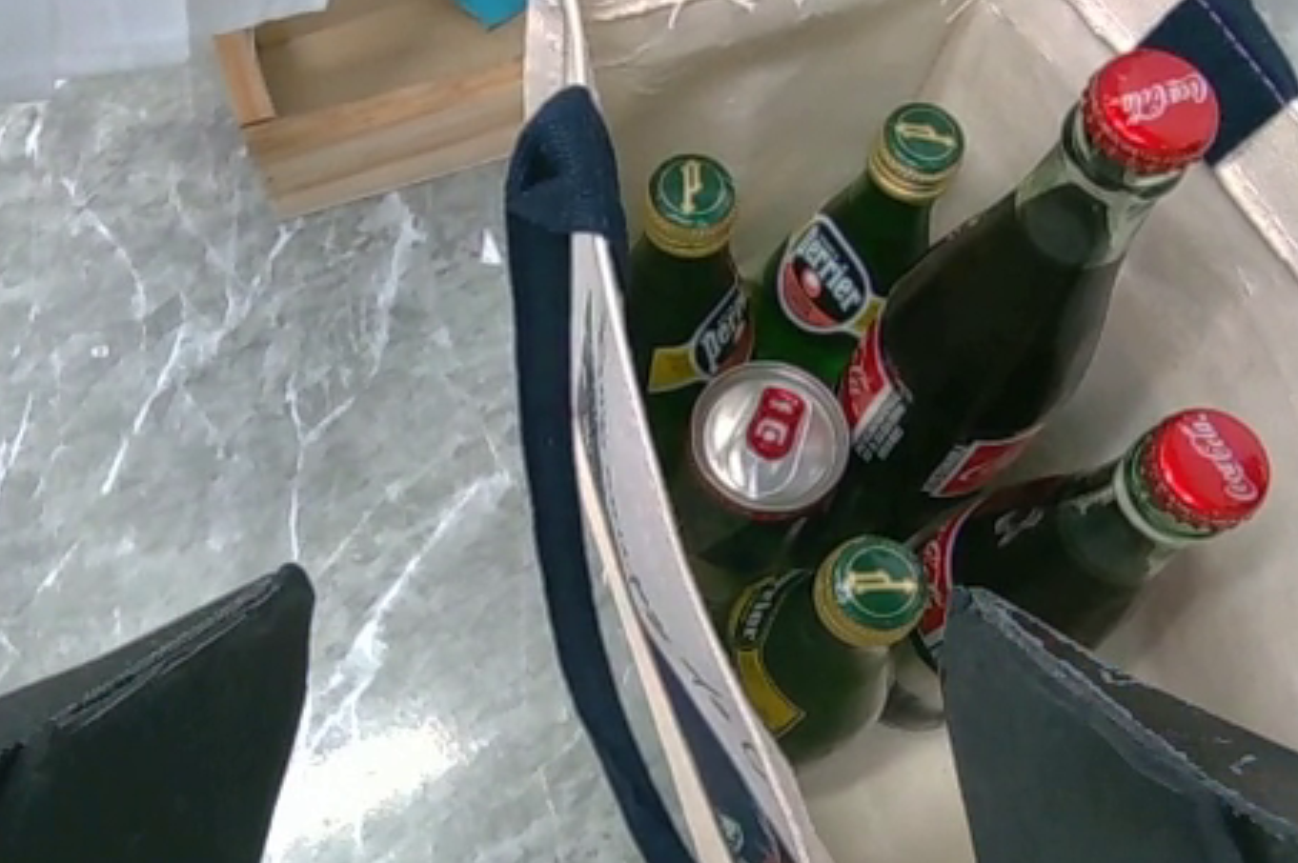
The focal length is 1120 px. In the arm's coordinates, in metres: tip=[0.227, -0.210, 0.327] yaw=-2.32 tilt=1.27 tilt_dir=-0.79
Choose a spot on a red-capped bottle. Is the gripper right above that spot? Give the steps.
Red-capped bottle: pixel (979, 347)
Going straight down, the gripper lands at: (558, 818)
Gap right in the picture: about 0.101 m
Gap up in the picture: about 0.105 m
Picture right, in the arm's axes = (cos(yaw), sin(yaw)) = (cos(-2.32), sin(-2.32)) = (-0.681, -0.732)
Picture up, in the arm's axes = (-sin(yaw), cos(yaw)) = (0.732, -0.681)
Move = gap right * picture right + gap up * picture up = 0.101 * (-0.681, -0.732) + 0.105 * (0.732, -0.681) = (0.008, -0.145) m
Goal = tip + move = (0.227, -0.210) + (0.008, -0.145) = (0.235, -0.355) m
Length of the move = sqrt(0.008^2 + (-0.145)^2) = 0.145 m
Lined up (within 0.02 m)? 0.145 >= 0.02, so no
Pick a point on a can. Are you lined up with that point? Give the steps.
Can: pixel (770, 432)
Going straight down, the gripper lands at: (558, 818)
Gap right in the picture: about 0.058 m
Gap up in the picture: about 0.108 m
Picture right, in the arm's axes = (cos(yaw), sin(yaw)) = (cos(-2.32), sin(-2.32)) = (-0.681, -0.732)
Picture up, in the arm's axes = (-sin(yaw), cos(yaw)) = (0.732, -0.681)
Move = gap right * picture right + gap up * picture up = 0.058 * (-0.681, -0.732) + 0.108 * (0.732, -0.681) = (0.040, -0.116) m
Goal = tip + move = (0.227, -0.210) + (0.040, -0.116) = (0.267, -0.326) m
Length of the move = sqrt(0.040^2 + (-0.116)^2) = 0.123 m
Lined up (within 0.02 m)? 0.123 >= 0.02, so no
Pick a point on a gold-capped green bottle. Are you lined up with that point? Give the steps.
Gold-capped green bottle: pixel (687, 298)
Going straight down, the gripper lands at: (558, 818)
Gap right in the picture: about 0.029 m
Gap up in the picture: about 0.148 m
Picture right, in the arm's axes = (cos(yaw), sin(yaw)) = (cos(-2.32), sin(-2.32)) = (-0.681, -0.732)
Picture up, in the arm's axes = (-sin(yaw), cos(yaw)) = (0.732, -0.681)
Move = gap right * picture right + gap up * picture up = 0.029 * (-0.681, -0.732) + 0.148 * (0.732, -0.681) = (0.089, -0.122) m
Goal = tip + move = (0.227, -0.210) + (0.089, -0.122) = (0.316, -0.332) m
Length of the move = sqrt(0.089^2 + (-0.122)^2) = 0.151 m
Lined up (within 0.02 m)? 0.151 >= 0.02, so no
